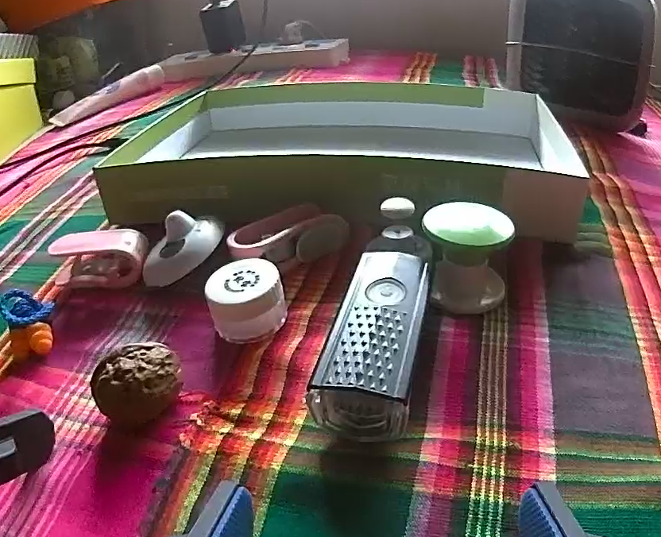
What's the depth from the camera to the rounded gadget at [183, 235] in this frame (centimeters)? 19.6 cm
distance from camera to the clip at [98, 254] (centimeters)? 20.9 cm
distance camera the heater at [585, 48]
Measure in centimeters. 31.6 cm
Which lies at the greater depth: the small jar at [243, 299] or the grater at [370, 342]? the small jar
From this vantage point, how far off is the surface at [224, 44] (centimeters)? 57.7 cm
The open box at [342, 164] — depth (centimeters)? 20.9 cm
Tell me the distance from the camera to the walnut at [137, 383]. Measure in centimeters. 13.2 cm
